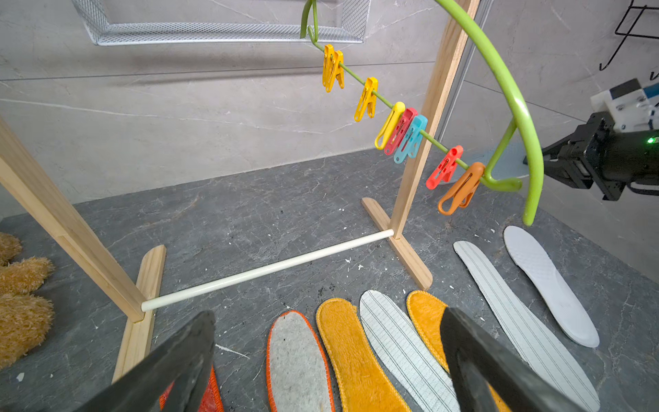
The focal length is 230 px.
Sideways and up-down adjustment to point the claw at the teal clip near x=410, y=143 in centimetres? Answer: Right by 9.6cm, up by 1.8cm
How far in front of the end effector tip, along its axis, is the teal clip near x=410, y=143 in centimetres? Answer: 20.6cm
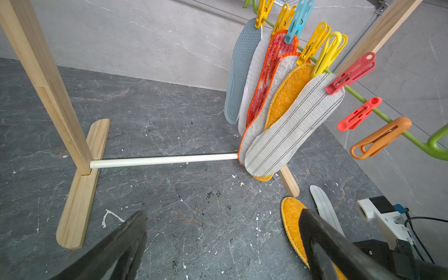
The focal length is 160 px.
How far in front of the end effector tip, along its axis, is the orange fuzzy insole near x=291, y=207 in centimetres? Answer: 18.1cm
